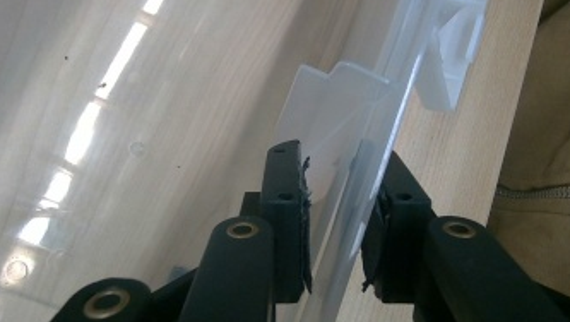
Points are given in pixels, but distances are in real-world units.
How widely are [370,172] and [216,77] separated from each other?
0.402 ft

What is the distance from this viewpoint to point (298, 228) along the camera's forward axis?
2.80 inches

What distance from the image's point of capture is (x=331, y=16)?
0.195 m

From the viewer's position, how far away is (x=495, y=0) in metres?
0.212

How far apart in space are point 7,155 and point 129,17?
3.16 inches

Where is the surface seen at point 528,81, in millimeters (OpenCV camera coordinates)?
(144, -47, 214)

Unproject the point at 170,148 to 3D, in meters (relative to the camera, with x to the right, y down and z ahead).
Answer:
(-0.051, -0.006, 0.170)

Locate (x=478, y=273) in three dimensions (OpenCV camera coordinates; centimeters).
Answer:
(3.1, 1.8, 5.7)

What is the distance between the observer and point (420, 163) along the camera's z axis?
0.607 feet

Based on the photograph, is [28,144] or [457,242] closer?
[457,242]

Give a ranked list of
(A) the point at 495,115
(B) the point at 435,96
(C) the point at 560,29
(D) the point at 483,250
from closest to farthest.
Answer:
(D) the point at 483,250 → (B) the point at 435,96 → (A) the point at 495,115 → (C) the point at 560,29

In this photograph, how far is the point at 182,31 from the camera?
182 millimetres

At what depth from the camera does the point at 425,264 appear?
7.0cm

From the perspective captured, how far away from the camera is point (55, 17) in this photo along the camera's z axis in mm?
175

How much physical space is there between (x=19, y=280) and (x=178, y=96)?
100 millimetres

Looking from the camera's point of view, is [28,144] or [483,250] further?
[28,144]

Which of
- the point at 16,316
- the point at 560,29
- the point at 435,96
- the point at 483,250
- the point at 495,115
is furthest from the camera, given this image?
the point at 560,29

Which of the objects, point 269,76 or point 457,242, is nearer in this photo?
point 457,242

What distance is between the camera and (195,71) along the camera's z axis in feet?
0.586

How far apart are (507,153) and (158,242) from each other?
7.55 inches

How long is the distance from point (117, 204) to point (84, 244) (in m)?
0.020

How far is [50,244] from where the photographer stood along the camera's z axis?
15.6 cm

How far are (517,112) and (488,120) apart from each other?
0.099 feet
